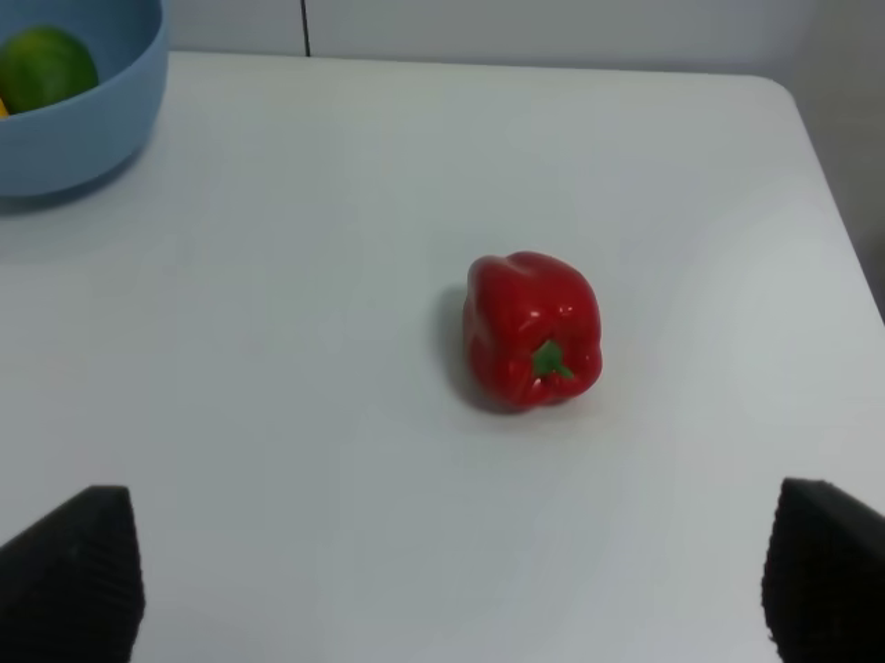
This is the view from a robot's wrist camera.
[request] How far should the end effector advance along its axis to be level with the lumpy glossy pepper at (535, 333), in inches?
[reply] 11.6
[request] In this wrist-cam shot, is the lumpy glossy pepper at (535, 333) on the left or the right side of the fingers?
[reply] right
